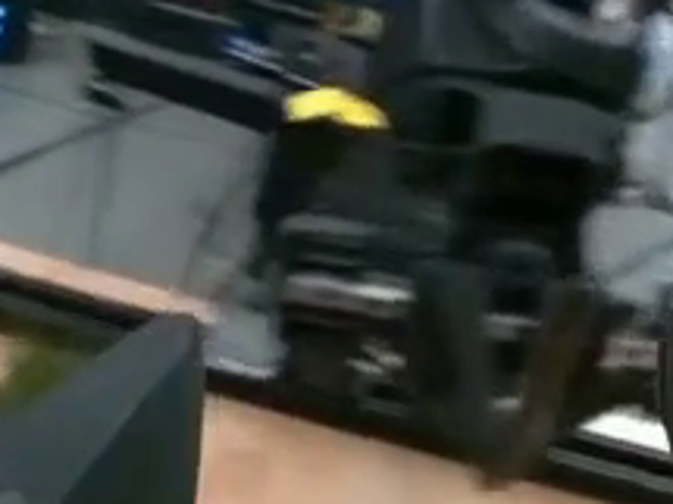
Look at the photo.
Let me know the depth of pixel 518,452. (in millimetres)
It's roughly 334 millimetres from the lens.

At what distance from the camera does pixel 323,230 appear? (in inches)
Its depth is about 15.9 inches.

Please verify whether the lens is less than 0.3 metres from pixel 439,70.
no

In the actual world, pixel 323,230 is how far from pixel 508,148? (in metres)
Around 0.079 metres.

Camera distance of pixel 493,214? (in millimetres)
Around 407 millimetres.

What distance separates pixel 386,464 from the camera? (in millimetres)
Looks like 666 millimetres.

